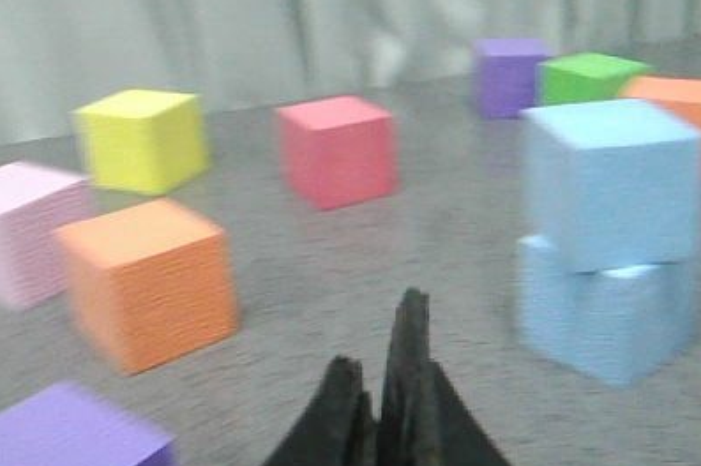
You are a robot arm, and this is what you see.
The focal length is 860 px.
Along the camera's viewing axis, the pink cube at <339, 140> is 58.9 cm out.
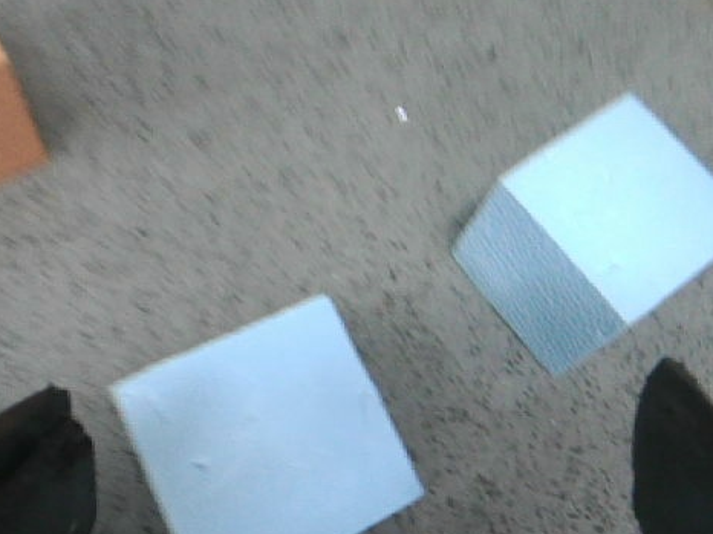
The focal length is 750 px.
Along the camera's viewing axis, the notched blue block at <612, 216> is 22.6 cm out.
